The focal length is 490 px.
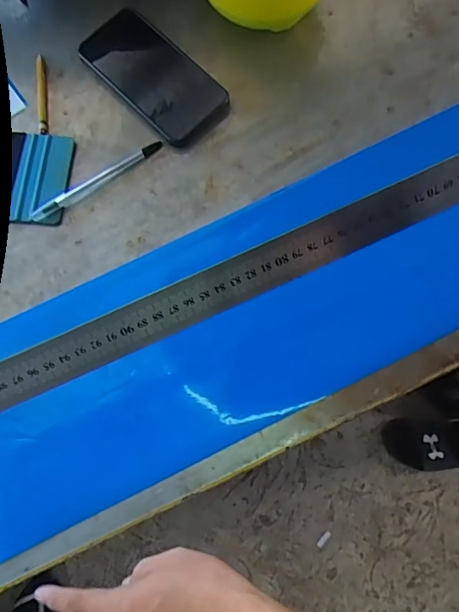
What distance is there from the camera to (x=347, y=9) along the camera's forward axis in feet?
1.734

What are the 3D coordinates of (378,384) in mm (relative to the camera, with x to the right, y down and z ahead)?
(136, 71, 444)

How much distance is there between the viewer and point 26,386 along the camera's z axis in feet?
0.946

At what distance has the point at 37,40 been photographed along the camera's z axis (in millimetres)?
539

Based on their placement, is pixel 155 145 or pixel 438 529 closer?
pixel 155 145

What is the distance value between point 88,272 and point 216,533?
83.4 centimetres

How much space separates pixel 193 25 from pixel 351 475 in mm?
963

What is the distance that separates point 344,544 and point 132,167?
37.87 inches

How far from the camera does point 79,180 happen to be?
50.0cm

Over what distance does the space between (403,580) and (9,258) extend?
3.456ft

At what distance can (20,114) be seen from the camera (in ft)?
1.710

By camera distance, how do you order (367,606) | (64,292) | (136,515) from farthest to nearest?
1. (367,606)
2. (64,292)
3. (136,515)

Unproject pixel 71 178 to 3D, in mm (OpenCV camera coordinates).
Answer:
(-163, -131, 502)

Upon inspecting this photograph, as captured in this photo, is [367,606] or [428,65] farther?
[367,606]

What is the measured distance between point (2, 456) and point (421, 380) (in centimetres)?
41.3

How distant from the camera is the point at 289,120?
50.1 cm

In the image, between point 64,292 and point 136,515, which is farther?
point 64,292

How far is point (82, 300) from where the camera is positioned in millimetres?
468

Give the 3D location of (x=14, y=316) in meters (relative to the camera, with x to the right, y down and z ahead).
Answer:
(-0.206, 0.010, 0.468)

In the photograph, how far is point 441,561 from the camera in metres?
1.073

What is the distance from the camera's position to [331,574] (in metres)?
1.076

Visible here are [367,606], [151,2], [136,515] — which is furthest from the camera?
[367,606]

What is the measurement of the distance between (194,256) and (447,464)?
2.936 feet
